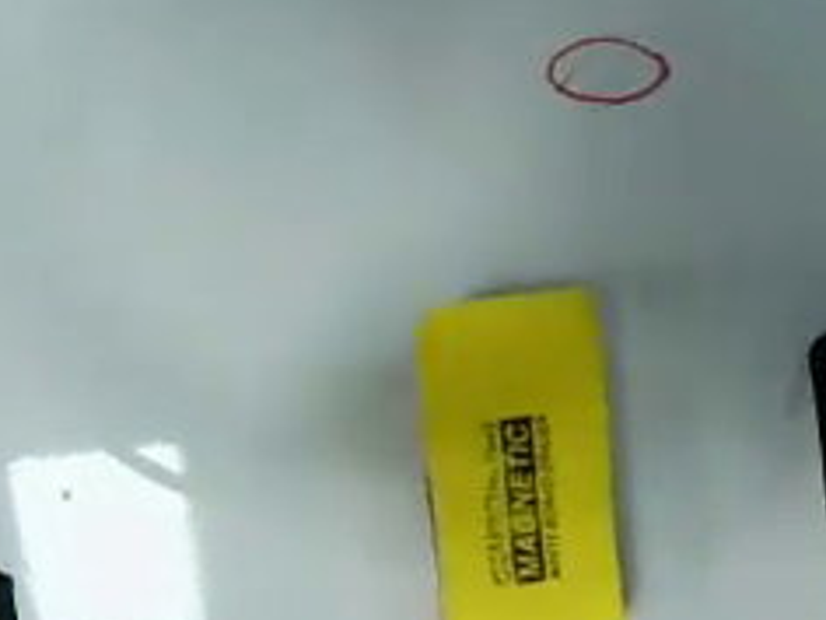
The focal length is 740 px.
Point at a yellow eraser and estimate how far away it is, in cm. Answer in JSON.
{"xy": [509, 366], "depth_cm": 19.0}
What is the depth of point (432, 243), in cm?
22.0
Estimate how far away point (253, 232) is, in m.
0.217
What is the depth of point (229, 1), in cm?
22.6
